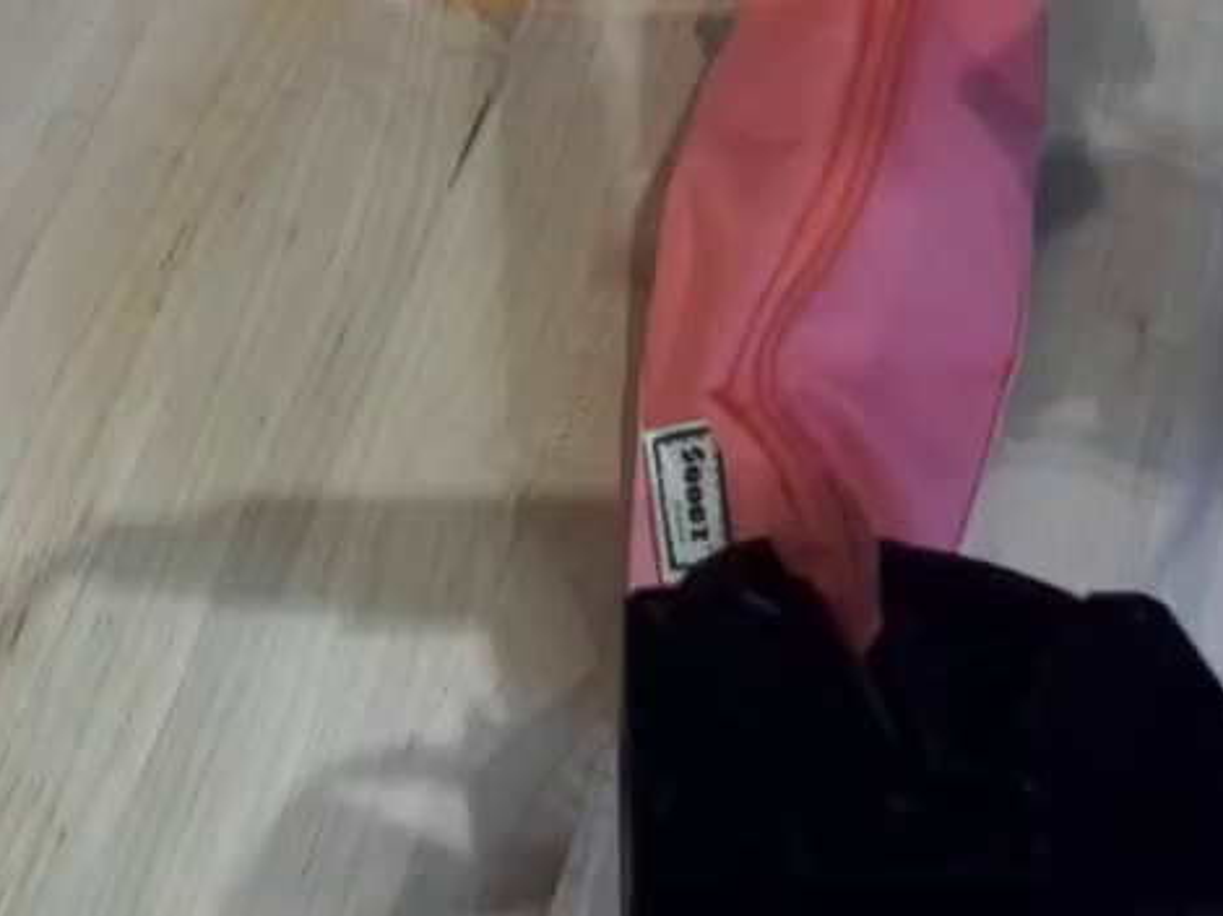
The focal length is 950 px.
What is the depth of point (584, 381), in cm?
26.3
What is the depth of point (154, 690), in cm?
23.3
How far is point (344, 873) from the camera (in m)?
0.233
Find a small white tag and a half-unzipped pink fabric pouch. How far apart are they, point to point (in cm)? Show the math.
Small white tag: pixel (685, 464), depth: about 19.9 cm
Half-unzipped pink fabric pouch: pixel (849, 225), depth: about 18.8 cm
Difference across the image: about 5.7 cm
Depth difference = 19.9 - 18.8 = 1.1 cm
Distance = sqrt(difference across the image^2 + depth difference^2) = sqrt(5.7^2 + 1.1^2) = 5.8 cm
